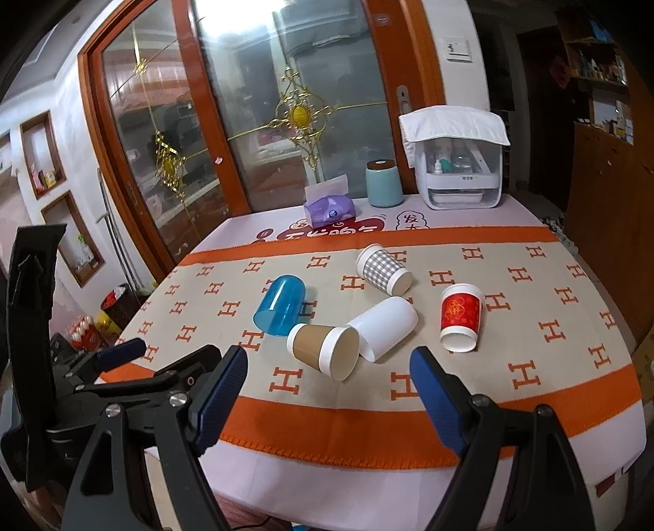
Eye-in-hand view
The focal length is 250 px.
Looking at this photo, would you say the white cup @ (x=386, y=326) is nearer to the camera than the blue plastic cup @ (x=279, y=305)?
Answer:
Yes
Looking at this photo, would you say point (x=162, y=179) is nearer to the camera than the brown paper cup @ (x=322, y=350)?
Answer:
No
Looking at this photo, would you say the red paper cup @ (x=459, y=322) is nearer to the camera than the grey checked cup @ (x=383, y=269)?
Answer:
Yes
